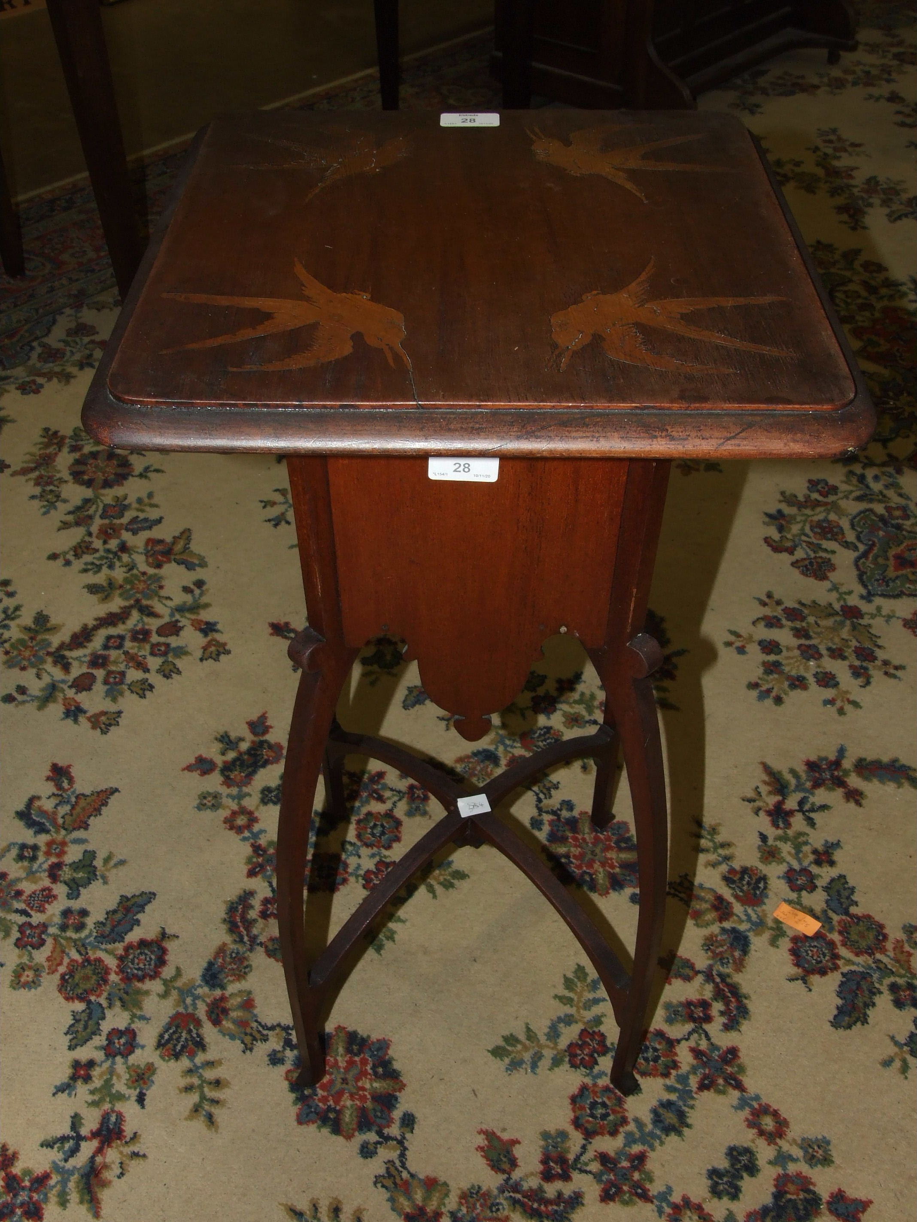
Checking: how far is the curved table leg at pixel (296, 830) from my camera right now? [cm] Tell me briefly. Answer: The estimated depth of the curved table leg at pixel (296, 830) from the camera is 121.0cm.
